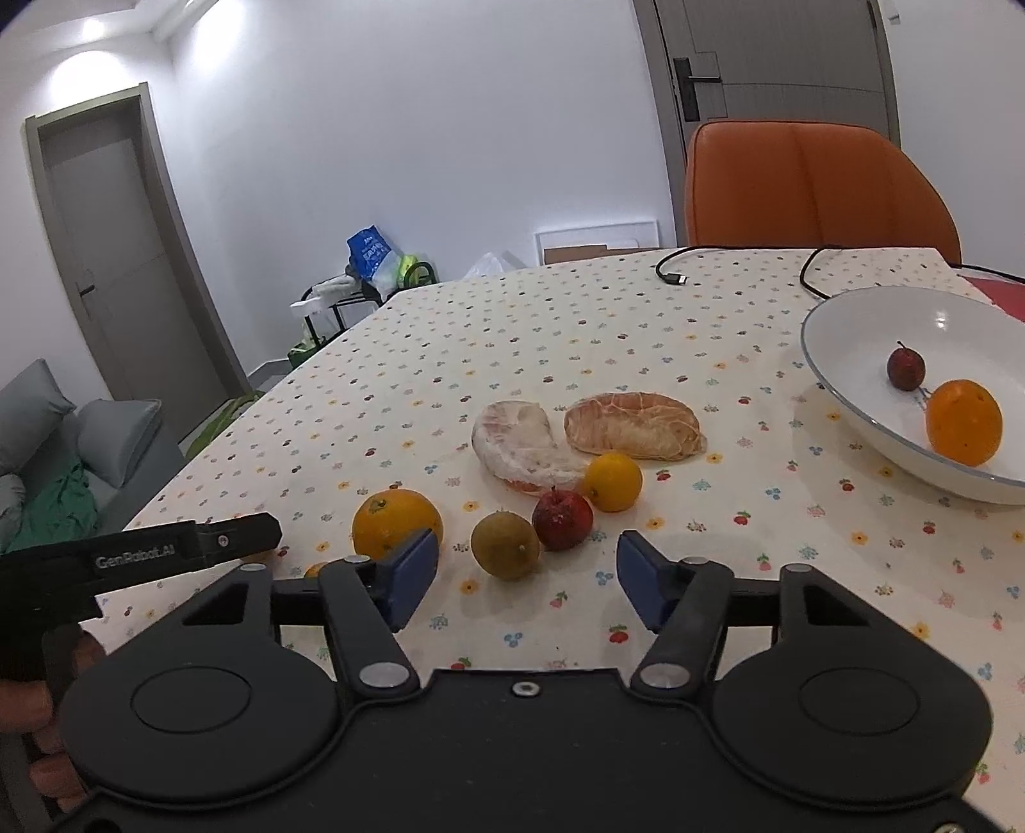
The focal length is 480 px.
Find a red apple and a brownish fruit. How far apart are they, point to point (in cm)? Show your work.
Red apple: at (562, 519), depth ~ 18.8 cm
Brownish fruit: at (505, 545), depth ~ 17.6 cm
Gap across the image ~ 2.4 cm
Depth gap = 18.8 - 17.6 = 1.2 cm
Total distance = sqrt(gap across the image**2 + depth gap**2) = sqrt(2.4**2 + 1.2**2) = 2.7 cm
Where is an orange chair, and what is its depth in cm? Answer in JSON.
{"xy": [814, 186], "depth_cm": 55.0}
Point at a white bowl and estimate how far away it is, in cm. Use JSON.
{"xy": [852, 411], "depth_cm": 16.4}
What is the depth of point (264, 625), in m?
0.064
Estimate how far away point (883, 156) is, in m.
0.489
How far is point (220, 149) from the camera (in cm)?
183.2
